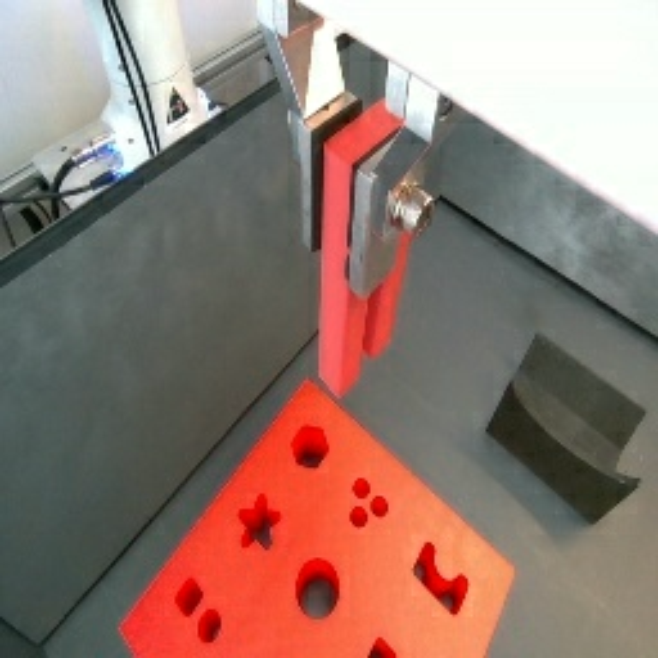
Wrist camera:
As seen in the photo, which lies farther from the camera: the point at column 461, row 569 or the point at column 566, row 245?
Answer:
point at column 566, row 245
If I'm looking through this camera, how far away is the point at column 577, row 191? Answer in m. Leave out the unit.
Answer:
0.540
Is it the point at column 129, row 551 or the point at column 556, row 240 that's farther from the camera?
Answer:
point at column 556, row 240
